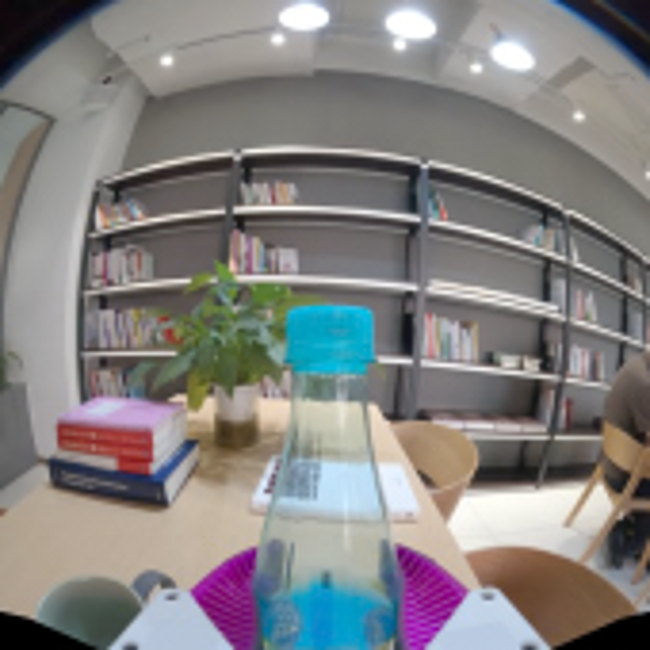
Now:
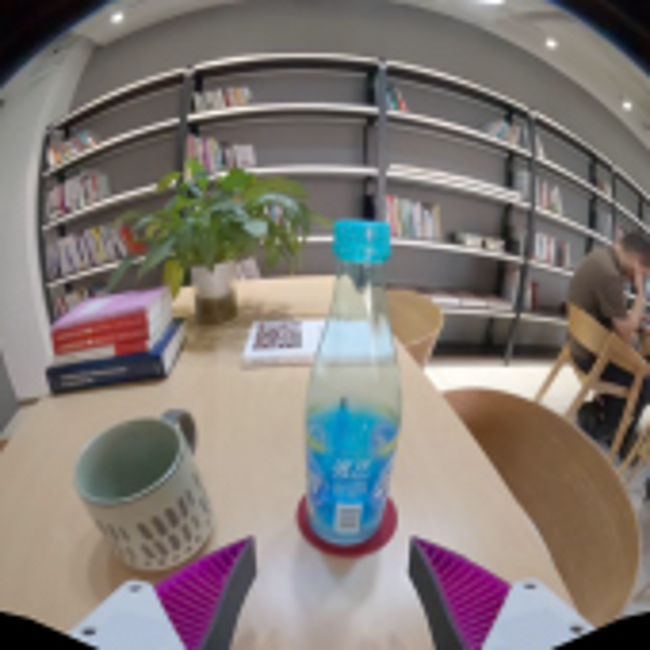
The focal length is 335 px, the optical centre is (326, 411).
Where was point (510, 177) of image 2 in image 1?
[547, 289]
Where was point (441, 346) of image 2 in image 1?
[473, 471]
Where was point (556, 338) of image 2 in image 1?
[589, 455]
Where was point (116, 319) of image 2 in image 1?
[121, 432]
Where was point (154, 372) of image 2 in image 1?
[156, 499]
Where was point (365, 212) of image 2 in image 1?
[403, 331]
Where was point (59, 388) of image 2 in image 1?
[59, 481]
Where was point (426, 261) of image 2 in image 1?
[462, 384]
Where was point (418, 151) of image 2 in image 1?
[458, 264]
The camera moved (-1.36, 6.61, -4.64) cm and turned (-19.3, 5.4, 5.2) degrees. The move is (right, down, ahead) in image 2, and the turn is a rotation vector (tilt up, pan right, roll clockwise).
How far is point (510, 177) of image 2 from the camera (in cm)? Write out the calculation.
In image 1: (547, 289)
Lens distortion: too large to triangulate
Depth ~ 166.0 cm
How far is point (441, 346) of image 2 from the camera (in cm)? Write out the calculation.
In image 1: (473, 471)
Lens distortion: too large to triangulate
Depth ~ 243.6 cm
